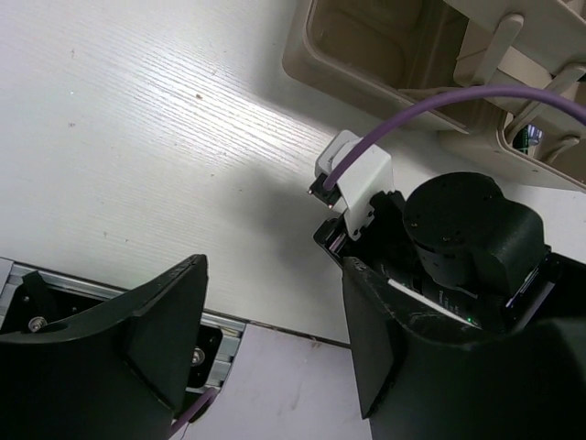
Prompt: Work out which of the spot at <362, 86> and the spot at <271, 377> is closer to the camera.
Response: the spot at <362, 86>

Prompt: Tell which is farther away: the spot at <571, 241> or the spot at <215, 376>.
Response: the spot at <571, 241>

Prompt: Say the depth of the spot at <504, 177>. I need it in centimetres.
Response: about 52.4 cm

